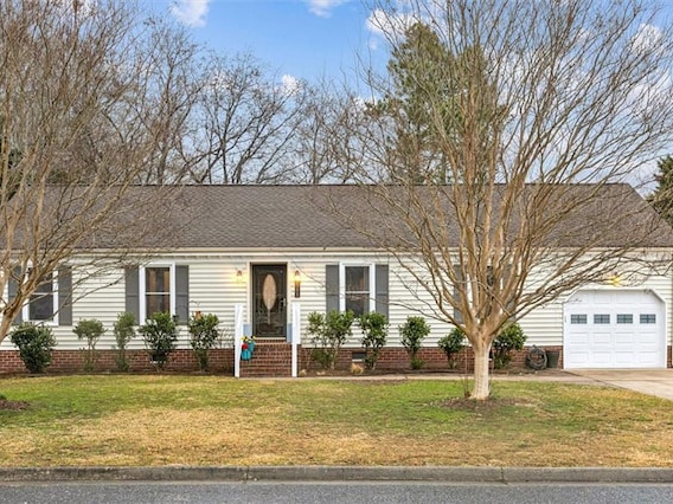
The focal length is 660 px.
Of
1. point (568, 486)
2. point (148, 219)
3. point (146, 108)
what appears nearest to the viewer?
point (568, 486)

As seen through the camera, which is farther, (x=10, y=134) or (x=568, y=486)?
(x=10, y=134)

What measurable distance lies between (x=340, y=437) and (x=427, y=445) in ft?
3.55

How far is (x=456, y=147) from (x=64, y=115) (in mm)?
5631

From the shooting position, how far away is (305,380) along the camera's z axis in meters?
13.8

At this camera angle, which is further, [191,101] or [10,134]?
[191,101]

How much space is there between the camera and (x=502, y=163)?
9584 millimetres

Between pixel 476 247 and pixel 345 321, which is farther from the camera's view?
pixel 345 321

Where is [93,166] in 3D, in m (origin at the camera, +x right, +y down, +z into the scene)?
(-4.00, -1.41, 10.76)

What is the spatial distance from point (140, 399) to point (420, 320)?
7.34m

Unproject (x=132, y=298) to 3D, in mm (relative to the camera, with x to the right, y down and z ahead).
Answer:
(-5144, 1178, 16488)

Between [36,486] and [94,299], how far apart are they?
10768 mm

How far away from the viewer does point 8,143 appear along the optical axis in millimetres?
9108

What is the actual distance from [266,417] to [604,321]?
10.6m

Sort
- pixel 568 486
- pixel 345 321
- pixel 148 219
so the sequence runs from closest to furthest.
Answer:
pixel 568 486, pixel 148 219, pixel 345 321

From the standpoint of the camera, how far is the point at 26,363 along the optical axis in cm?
1560

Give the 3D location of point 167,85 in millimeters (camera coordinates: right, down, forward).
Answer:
(-2806, -2766, 10891)

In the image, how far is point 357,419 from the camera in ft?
29.8

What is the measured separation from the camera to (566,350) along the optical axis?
1659cm

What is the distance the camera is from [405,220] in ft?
32.3

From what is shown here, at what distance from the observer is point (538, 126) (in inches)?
351

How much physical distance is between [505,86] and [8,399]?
919cm

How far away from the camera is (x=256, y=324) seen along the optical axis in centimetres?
1680
